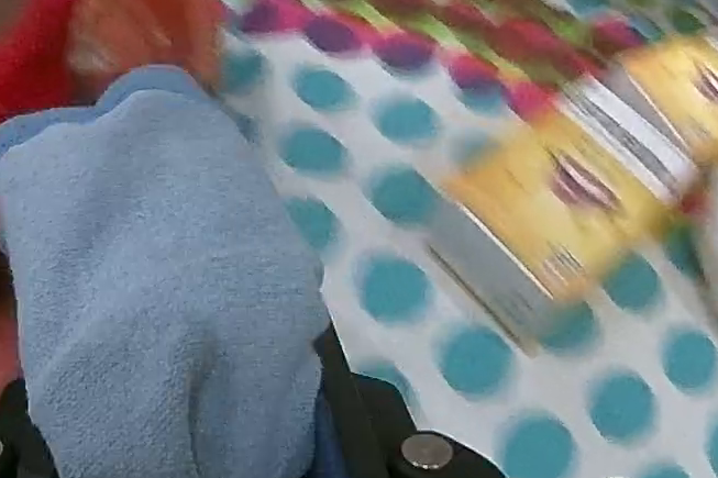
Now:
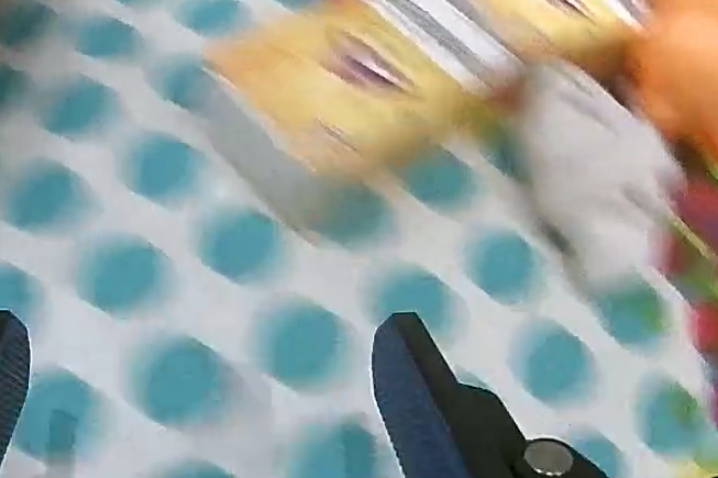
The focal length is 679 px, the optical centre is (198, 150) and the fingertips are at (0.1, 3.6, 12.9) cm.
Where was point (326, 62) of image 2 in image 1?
[549, 185]
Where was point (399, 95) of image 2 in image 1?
[610, 213]
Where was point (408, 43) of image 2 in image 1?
[611, 159]
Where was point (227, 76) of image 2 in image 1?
[465, 204]
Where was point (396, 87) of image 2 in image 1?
[606, 205]
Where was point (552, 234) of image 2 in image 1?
out of view
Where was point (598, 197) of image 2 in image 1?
out of view
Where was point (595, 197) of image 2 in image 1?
out of view
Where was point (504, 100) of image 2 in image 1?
[685, 206]
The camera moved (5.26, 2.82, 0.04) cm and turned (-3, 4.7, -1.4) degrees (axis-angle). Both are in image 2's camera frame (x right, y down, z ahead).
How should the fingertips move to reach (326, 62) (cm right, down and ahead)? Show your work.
Match in image 1: (549, 185)
Lens distortion: too large to triangulate
Depth by eye ≈ 19.3 cm
Right of the camera = (x - centre x) × depth / focal length = (326 - 198) × 19.3 / 679 = 3.6 cm
Down from the camera = (y - centre y) × depth / focal length = (62 - 150) × 19.3 / 679 = -2.5 cm
Offset = (right, down, depth) - fingertips = (3.6, -2.5, 19.3) - (0.1, 3.6, 12.9) = (3.5, -6.1, 6.4) cm
Between the fingers? no
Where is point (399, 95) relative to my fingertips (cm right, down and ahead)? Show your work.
Match in image 1: (610, 213)
Lens distortion: too large to triangulate
Depth by eye ≈ 18.5 cm
Right of the camera ≈ 5.7 cm
Down from the camera ≈ -1.6 cm
Offset = (right, down, depth) - fingertips = (5.7, -1.6, 18.5) - (0.1, 3.6, 12.9) = (5.6, -5.2, 5.6) cm
Between the fingers? no
